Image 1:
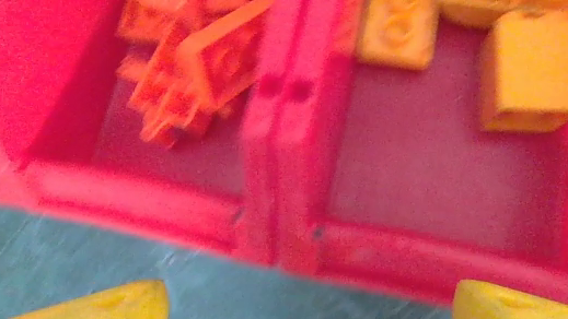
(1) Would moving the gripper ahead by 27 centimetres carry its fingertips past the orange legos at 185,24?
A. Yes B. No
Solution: A. Yes
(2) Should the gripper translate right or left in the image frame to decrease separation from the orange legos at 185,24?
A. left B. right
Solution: A. left
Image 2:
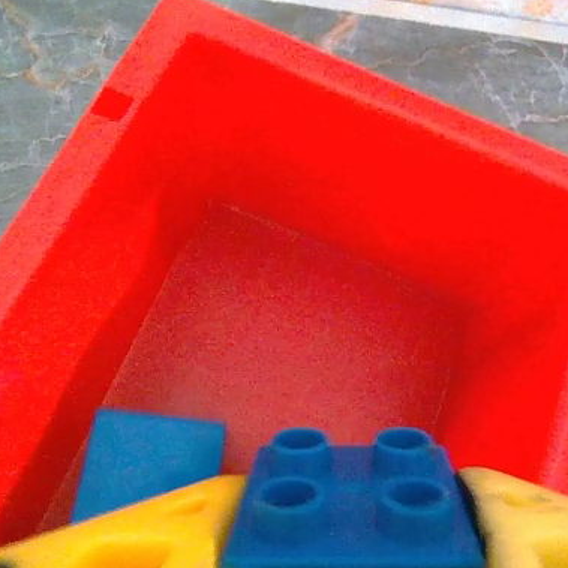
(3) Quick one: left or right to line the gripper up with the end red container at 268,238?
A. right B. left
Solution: B. left
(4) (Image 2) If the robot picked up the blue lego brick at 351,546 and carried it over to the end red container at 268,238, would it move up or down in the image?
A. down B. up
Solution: B. up
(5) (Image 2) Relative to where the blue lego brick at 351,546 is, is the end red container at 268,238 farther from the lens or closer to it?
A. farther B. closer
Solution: A. farther
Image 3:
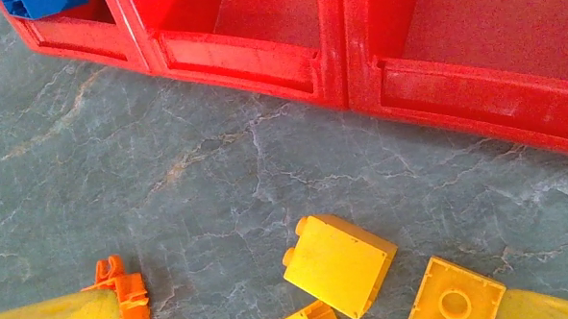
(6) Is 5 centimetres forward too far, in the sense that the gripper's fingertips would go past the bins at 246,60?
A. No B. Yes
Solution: A. No
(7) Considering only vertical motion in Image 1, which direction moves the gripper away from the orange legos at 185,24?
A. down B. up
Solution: A. down
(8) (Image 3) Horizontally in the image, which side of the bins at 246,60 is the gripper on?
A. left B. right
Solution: B. right
